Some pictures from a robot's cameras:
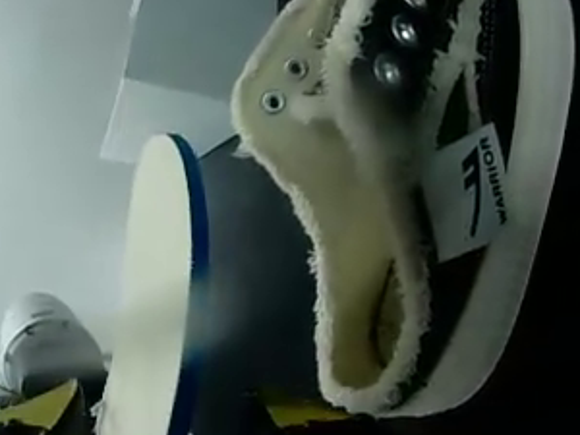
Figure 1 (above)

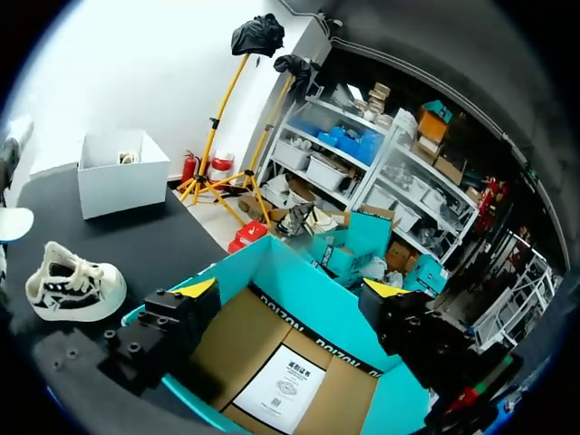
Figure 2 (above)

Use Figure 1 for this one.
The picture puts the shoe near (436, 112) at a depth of 11.1 cm.
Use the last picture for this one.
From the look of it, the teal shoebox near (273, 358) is 28.1 cm from the camera.
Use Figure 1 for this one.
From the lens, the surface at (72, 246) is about 133.5 cm away.
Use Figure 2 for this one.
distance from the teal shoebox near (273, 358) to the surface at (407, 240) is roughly 185.6 cm
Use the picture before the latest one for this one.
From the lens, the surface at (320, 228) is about 17.3 cm away.
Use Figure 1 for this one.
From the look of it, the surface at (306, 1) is 15.5 cm from the camera.
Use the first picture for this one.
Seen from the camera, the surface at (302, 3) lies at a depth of 15.6 cm.
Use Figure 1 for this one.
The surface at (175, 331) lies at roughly 9.9 cm from the camera.
